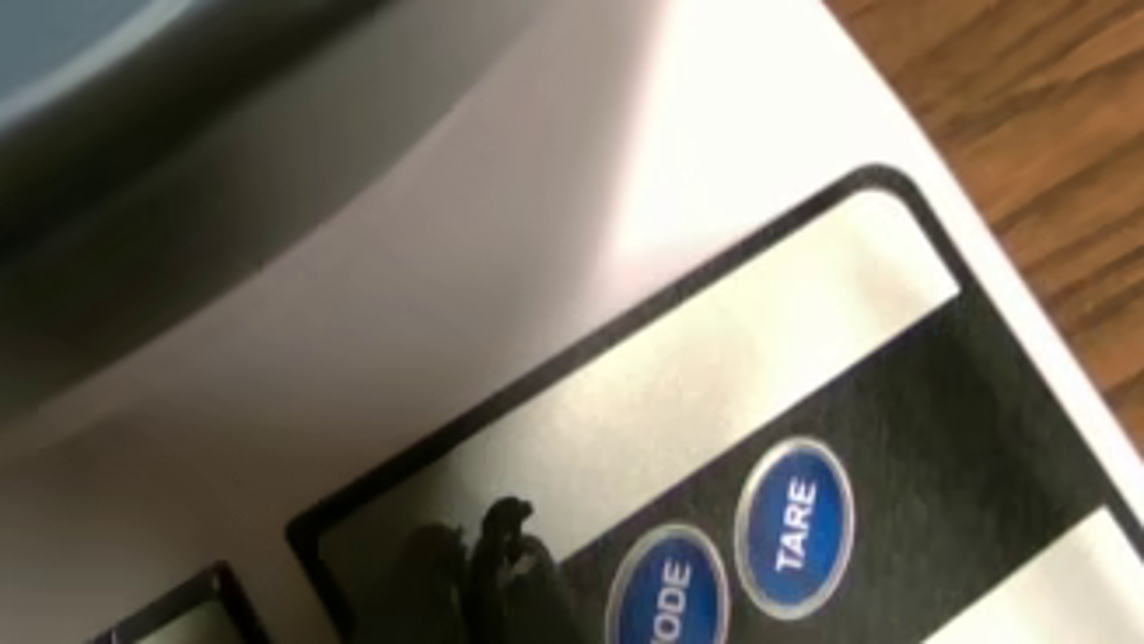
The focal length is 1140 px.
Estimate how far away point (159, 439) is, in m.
0.099
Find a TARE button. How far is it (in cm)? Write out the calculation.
Location: (792, 512)
Endpoints: (794, 439), (794, 617)
Apparent size = 617 - 439 = 178 px
Real size ~ 1.6 cm
Depth = focal length * real size / apparent size = 1140 * 1.6 / 178 = 10.2 cm
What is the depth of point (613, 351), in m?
0.105
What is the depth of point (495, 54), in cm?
11.1
